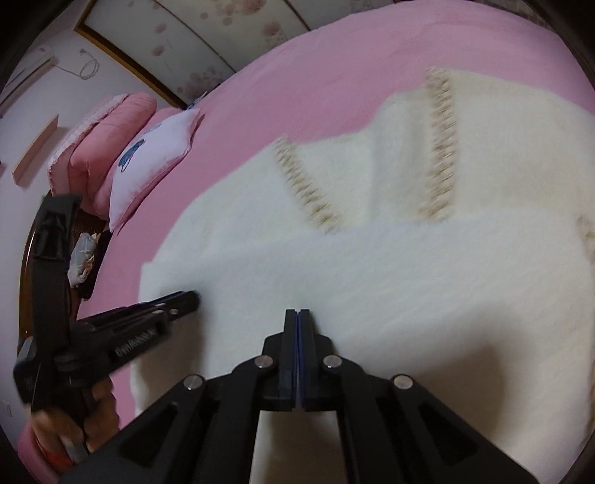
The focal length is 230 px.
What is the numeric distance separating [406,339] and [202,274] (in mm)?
170

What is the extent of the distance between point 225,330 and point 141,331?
0.202ft

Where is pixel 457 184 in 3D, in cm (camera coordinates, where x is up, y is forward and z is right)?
(3.8, 10.1, 8.8)

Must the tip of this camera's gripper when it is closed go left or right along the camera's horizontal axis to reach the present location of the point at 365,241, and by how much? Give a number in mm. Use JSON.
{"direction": "right", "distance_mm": 36}

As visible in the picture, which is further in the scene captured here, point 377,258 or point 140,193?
point 140,193

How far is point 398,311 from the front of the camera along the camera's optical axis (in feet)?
0.323

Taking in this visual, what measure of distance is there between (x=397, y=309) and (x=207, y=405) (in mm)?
91

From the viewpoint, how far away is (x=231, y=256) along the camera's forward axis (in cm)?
18.0

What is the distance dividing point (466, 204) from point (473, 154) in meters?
0.036

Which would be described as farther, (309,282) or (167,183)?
(167,183)

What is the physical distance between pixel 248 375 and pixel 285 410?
19 mm

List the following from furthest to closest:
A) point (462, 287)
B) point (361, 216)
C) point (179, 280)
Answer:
point (179, 280)
point (361, 216)
point (462, 287)

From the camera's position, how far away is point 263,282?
150 millimetres

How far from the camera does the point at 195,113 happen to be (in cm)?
67.2

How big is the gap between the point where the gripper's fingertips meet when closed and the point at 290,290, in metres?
0.017

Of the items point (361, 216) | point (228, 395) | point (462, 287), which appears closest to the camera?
point (228, 395)

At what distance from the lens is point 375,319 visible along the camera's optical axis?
0.103 metres

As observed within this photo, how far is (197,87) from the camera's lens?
1.495 metres

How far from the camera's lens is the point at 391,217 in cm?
12.0

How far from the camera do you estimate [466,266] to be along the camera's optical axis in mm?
87

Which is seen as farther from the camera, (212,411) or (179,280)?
(179,280)

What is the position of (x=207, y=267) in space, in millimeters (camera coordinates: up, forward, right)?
(-12, 192, -81)

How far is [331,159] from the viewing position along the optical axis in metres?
0.170

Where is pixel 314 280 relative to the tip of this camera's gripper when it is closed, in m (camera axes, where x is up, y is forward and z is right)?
(0.021, 0.001, 0.008)

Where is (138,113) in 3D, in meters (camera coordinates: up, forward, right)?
(0.697, 0.767, -0.800)

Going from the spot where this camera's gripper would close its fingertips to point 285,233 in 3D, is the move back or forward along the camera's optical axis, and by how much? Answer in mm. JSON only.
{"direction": "forward", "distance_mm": 30}

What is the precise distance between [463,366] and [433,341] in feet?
0.065
